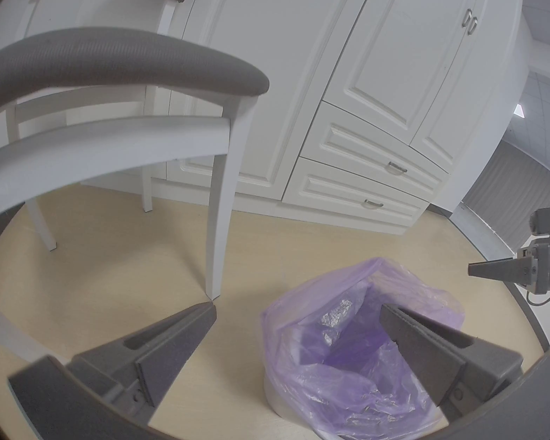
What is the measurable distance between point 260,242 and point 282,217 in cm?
17.3

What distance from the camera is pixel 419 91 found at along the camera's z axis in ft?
1.345

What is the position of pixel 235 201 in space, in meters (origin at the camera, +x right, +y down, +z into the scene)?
(-0.142, -0.068, 0.653)

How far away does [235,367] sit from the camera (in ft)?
0.987

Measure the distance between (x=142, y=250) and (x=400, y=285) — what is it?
0.598m

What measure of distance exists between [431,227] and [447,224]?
0.655 m

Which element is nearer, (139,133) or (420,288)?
(139,133)

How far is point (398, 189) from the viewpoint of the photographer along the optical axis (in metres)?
0.675

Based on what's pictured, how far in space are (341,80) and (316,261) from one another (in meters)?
0.567

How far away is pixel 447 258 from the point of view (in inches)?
35.58

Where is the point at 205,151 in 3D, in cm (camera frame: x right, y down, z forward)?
(-7.1, -6.8, 17.2)

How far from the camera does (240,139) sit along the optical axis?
0.195 m

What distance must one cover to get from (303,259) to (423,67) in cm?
77.2

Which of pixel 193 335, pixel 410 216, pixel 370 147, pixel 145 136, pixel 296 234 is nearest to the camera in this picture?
pixel 193 335

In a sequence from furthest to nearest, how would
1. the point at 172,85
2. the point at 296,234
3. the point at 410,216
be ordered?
the point at 410,216, the point at 296,234, the point at 172,85

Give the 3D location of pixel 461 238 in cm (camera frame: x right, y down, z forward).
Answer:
(202.2, 22.3, 136.0)

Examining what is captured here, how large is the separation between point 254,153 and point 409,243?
0.977 meters

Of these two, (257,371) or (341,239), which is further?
(341,239)

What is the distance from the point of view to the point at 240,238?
0.585m

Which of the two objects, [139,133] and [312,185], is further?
[312,185]

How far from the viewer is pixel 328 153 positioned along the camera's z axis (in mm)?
549

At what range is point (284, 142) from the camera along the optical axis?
1.706ft

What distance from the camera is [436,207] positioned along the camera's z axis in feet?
5.249
